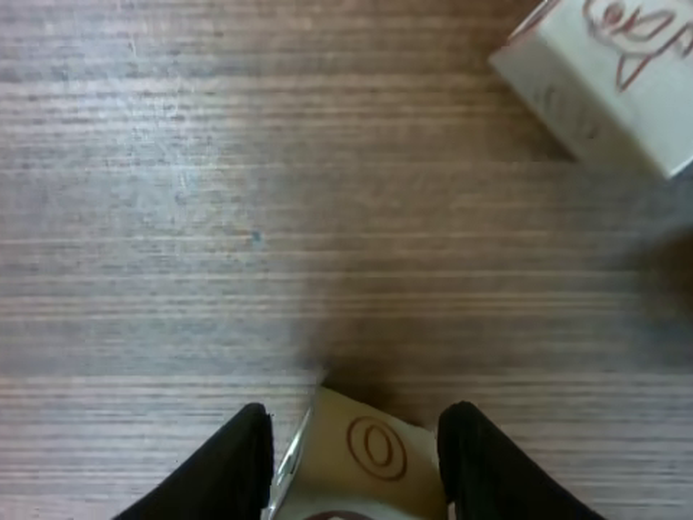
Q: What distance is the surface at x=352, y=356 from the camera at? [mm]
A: 112 millimeters.
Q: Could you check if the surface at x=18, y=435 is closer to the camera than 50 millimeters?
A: No.
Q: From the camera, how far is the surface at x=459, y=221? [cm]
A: 10.2 centimeters.
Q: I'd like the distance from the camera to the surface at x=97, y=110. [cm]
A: 10.2 centimeters.
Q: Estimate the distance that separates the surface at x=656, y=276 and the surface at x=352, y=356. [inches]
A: 2.8 inches.
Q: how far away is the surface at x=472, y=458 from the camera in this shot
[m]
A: 0.075 meters.
